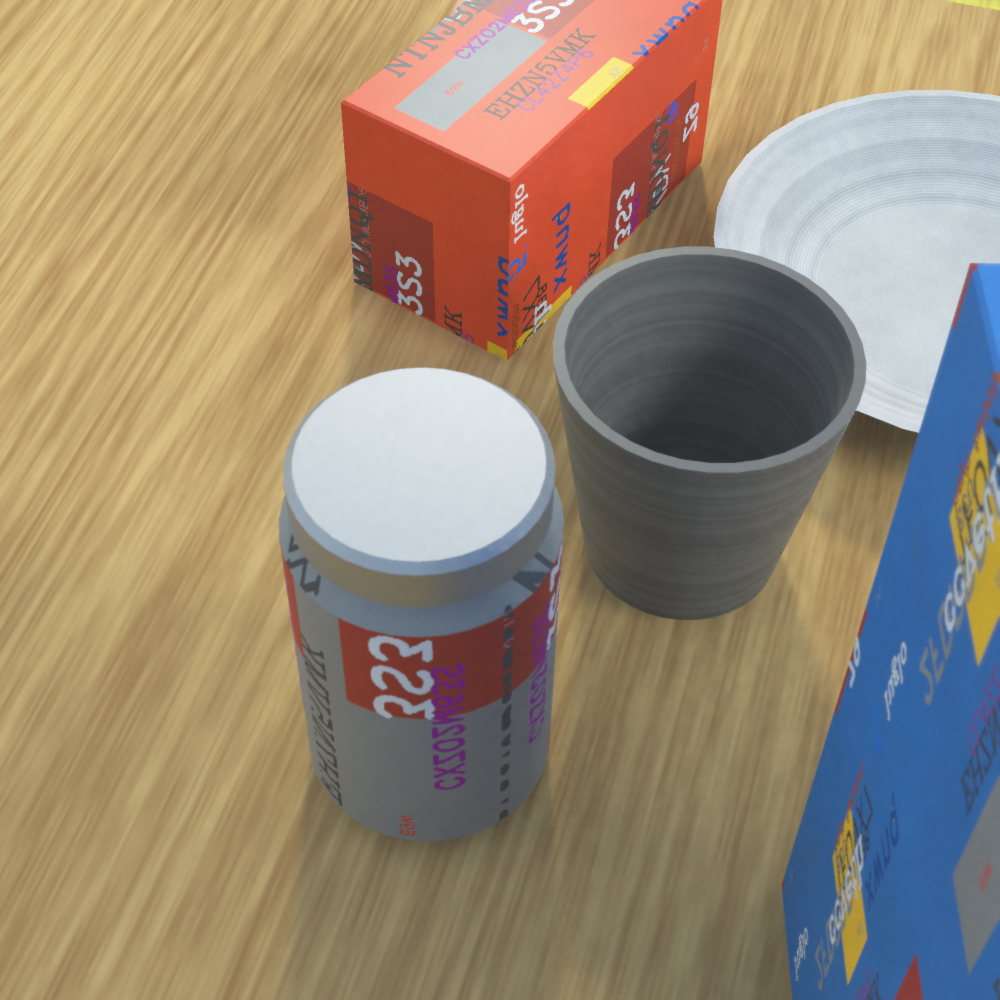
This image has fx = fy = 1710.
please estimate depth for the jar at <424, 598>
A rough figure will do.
35 cm.
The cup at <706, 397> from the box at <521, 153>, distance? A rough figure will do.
9 cm.
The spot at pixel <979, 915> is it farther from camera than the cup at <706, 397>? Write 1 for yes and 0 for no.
0
